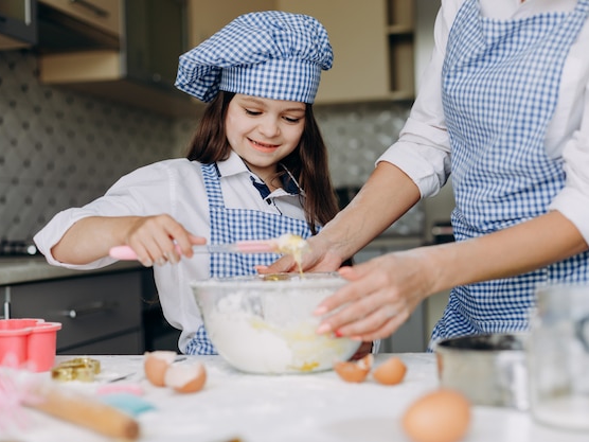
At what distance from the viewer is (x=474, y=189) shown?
118 cm

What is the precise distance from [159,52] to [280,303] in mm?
2393

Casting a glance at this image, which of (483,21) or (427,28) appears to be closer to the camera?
(483,21)

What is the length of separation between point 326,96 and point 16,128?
1529 millimetres

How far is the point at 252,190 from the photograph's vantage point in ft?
5.18

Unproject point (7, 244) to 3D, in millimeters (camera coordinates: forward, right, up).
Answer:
(2490, -969, -79)

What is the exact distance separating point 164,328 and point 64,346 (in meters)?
0.61

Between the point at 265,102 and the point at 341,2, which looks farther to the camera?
the point at 341,2

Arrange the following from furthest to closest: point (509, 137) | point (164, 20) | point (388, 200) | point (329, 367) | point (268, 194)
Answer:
1. point (164, 20)
2. point (268, 194)
3. point (388, 200)
4. point (509, 137)
5. point (329, 367)

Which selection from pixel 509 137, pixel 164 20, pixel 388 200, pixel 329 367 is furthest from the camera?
pixel 164 20

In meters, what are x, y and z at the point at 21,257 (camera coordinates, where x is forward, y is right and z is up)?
(2.32, -0.86, -0.11)

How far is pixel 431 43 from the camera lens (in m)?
3.23

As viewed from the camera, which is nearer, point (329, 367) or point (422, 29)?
point (329, 367)

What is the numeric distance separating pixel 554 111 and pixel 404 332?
6.74 ft

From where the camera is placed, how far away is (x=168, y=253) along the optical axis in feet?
3.33

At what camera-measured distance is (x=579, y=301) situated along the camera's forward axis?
0.64 m

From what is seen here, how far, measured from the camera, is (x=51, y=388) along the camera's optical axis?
0.75 meters

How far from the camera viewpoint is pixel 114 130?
10.7ft

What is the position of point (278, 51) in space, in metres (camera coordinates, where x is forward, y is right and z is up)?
(1.40, -0.03, 0.32)

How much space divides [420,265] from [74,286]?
55.4 inches

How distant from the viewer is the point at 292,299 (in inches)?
35.1

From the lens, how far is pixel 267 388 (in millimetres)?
852

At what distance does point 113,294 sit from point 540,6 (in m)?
1.57
